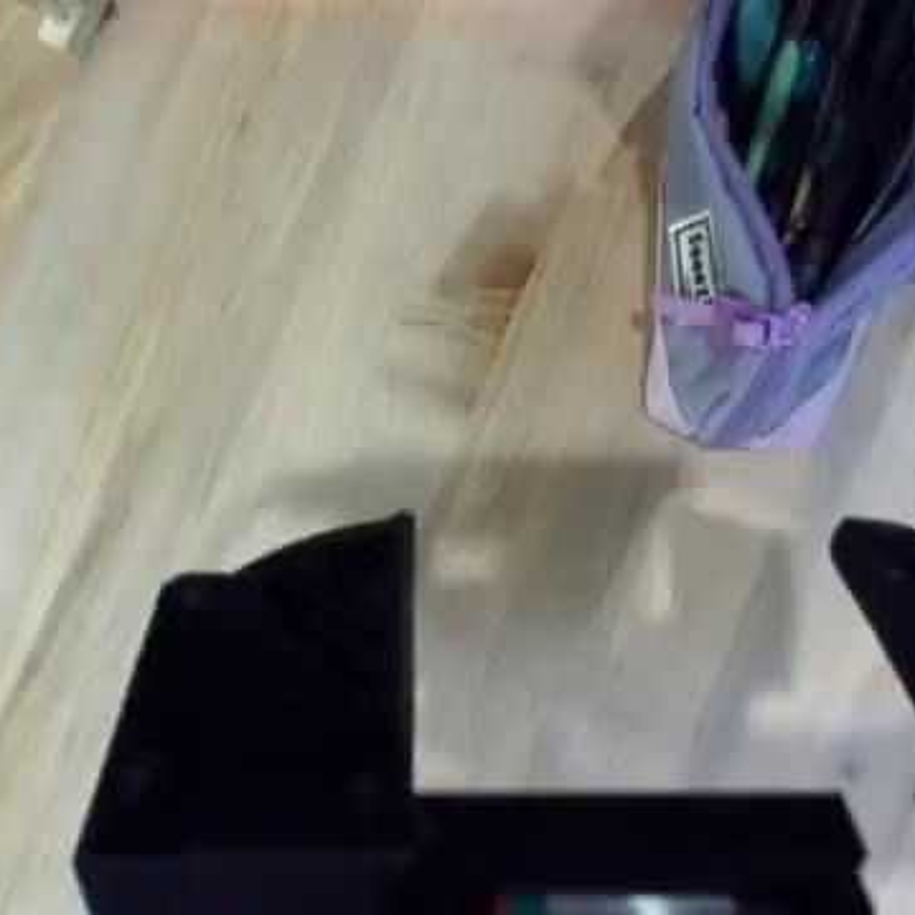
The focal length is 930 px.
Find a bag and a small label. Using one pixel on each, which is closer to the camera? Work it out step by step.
Bag: pixel (756, 346), depth ≈ 31.0 cm
Small label: pixel (692, 232), depth ≈ 34.3 cm
Compare the depths: 31.0 < 34.3
Closer: bag
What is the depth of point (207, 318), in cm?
41.3
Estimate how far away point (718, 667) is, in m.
0.384
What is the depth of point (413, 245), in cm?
40.6
